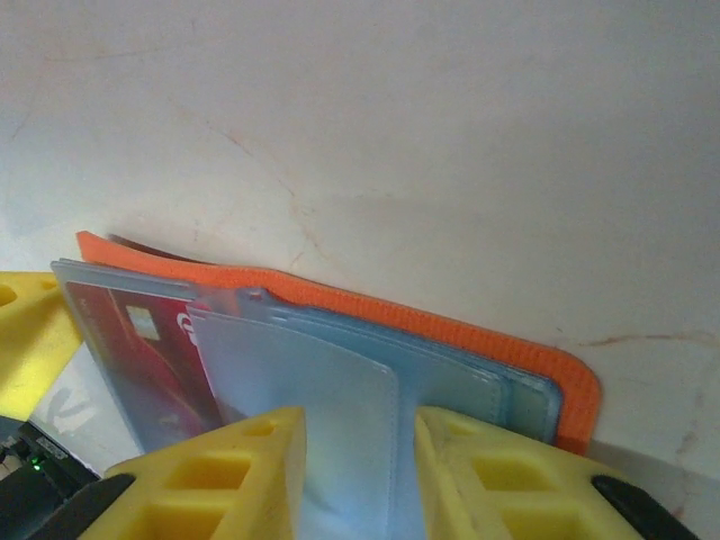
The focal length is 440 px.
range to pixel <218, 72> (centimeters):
9
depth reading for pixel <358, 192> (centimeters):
8
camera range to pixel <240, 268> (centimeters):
11
